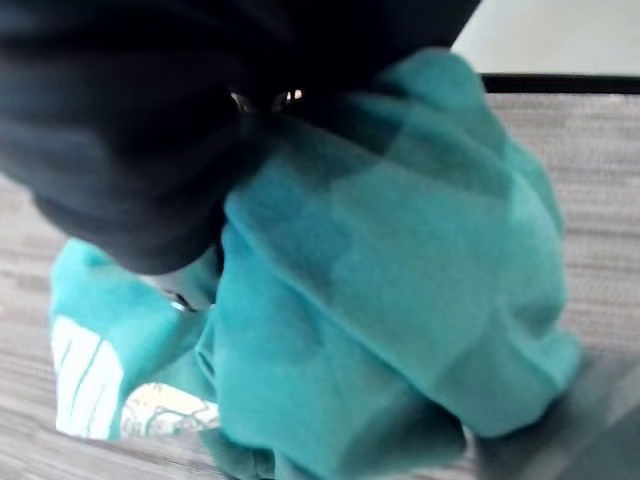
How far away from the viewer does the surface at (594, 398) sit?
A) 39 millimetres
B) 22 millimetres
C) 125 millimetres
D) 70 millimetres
D) 70 millimetres

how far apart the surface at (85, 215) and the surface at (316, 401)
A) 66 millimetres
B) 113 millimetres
A) 66 millimetres

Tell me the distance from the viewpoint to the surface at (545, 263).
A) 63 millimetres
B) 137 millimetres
A) 63 millimetres

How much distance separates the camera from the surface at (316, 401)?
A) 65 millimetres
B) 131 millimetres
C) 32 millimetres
A) 65 millimetres

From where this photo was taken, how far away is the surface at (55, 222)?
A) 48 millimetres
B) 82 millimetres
B) 82 millimetres

